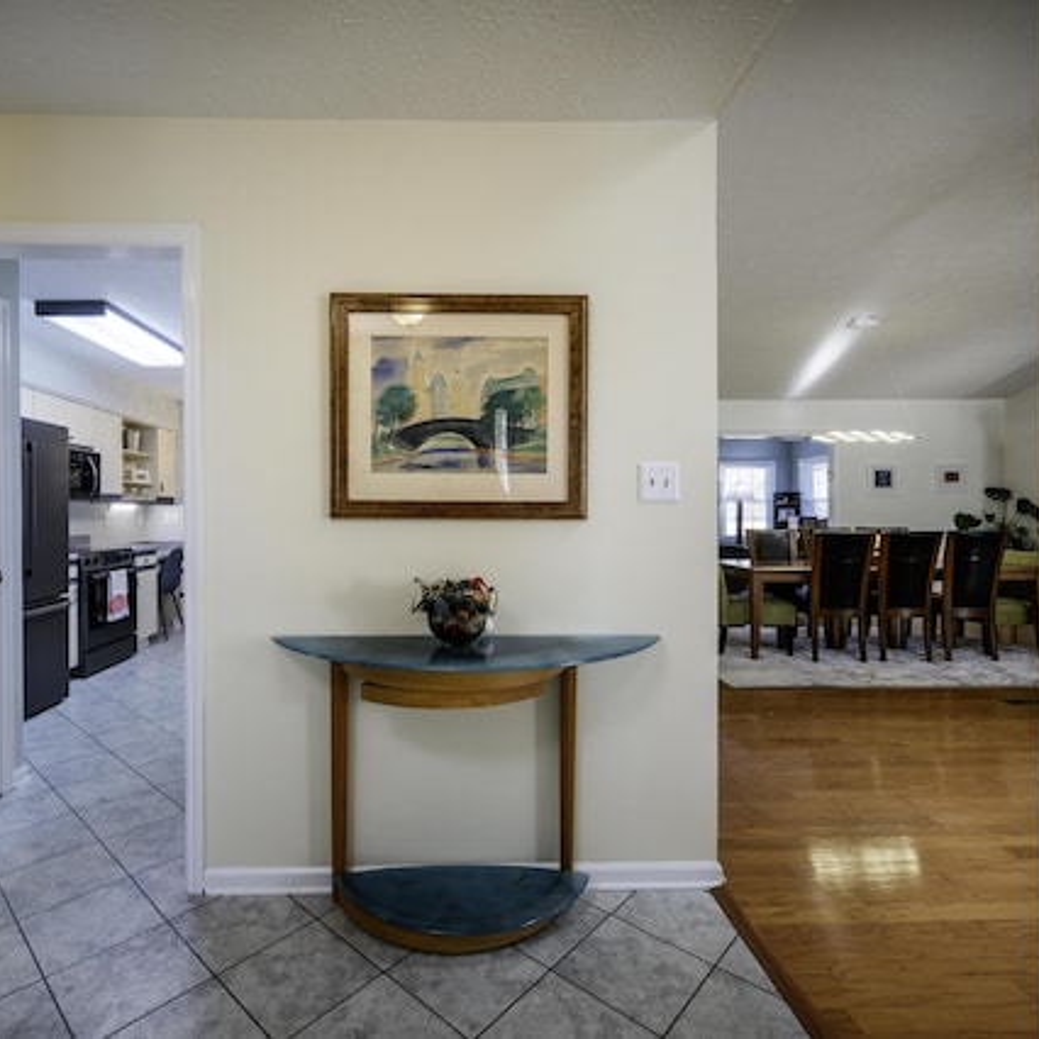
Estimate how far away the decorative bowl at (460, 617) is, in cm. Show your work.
Edge pixels: (413, 609), (496, 609)
Physical size ≈ 24.1 cm
Size in pixels = 496 - 413 = 83 px
Focal length ≈ 590 px
Distance = focal length × physical size / size in pixels = 590 × 24.1 / 83 = 171.3 cm
